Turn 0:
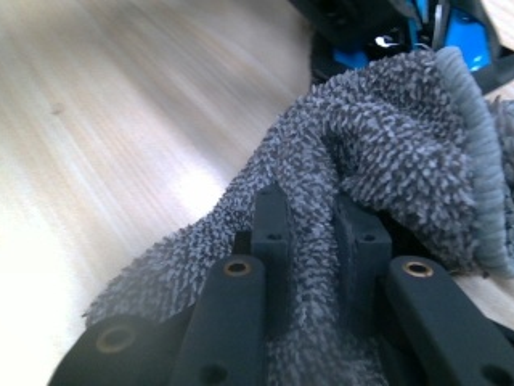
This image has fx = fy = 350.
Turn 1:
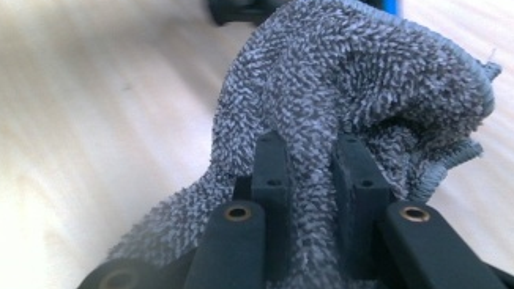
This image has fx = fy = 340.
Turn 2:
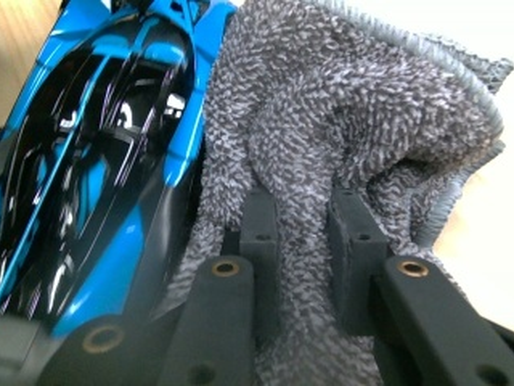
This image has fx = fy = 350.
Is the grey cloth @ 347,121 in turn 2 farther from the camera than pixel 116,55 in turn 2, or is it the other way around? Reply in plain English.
Pixel 116,55 in turn 2 is farther.
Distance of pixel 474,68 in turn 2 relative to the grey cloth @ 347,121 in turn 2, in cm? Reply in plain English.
They're about 3.7 centimetres apart.
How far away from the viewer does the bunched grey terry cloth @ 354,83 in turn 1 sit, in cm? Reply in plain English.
The bunched grey terry cloth @ 354,83 in turn 1 sits about 9.9 centimetres away.
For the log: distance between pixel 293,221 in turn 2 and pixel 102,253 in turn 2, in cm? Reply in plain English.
Around 4.9 centimetres.
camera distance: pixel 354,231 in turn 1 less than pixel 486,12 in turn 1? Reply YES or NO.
YES.
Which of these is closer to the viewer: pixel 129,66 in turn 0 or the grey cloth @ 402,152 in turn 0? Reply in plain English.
Closer: the grey cloth @ 402,152 in turn 0
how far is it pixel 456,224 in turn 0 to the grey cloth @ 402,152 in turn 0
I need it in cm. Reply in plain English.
I'd say 2.0 centimetres.
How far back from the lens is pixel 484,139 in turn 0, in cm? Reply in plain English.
Depth: 7.6 centimetres.
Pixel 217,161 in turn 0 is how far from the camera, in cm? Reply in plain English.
It's about 13.9 centimetres away.
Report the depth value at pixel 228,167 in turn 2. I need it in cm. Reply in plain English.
I'd estimate 8.8 centimetres.
